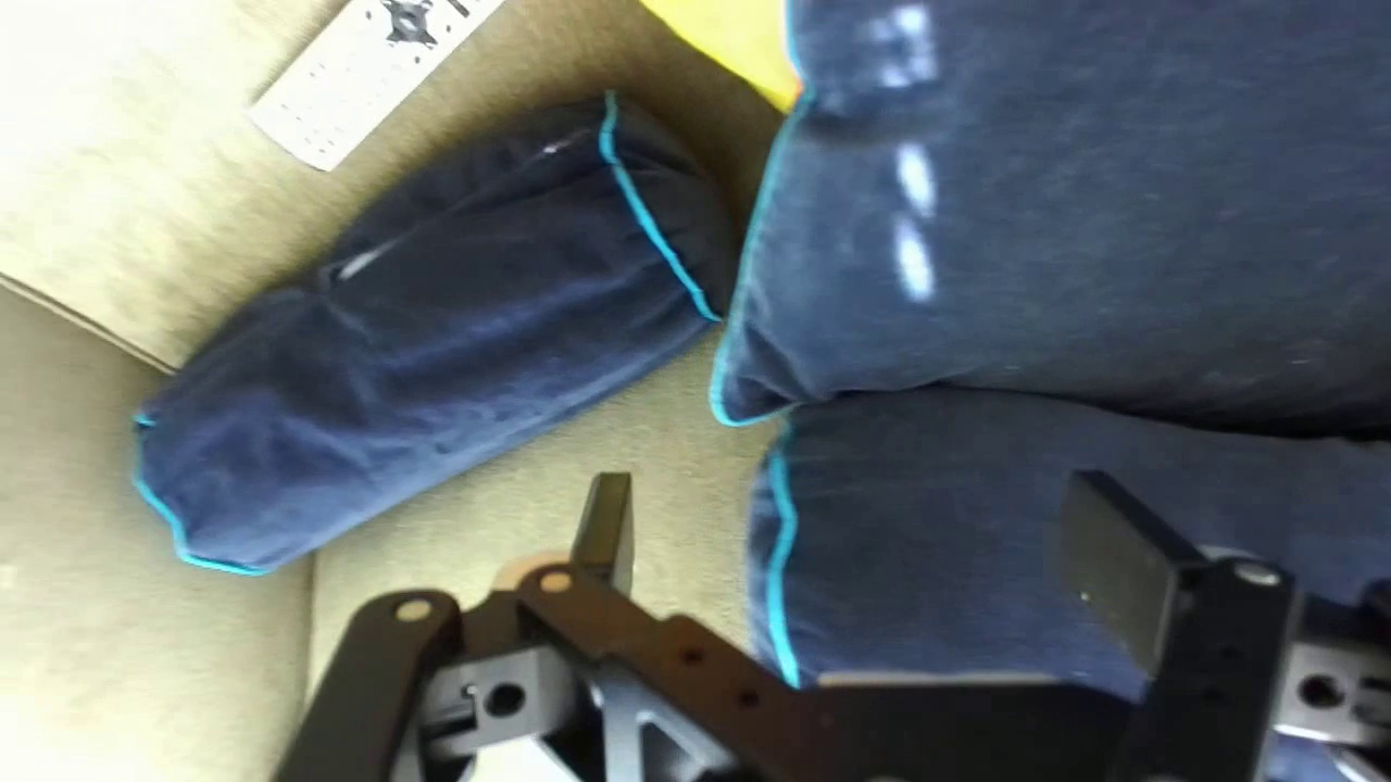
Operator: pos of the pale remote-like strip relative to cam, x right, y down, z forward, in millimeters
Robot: (-197, -191, 476)
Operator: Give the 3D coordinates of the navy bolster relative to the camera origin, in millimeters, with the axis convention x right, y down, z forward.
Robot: (-161, -36, 481)
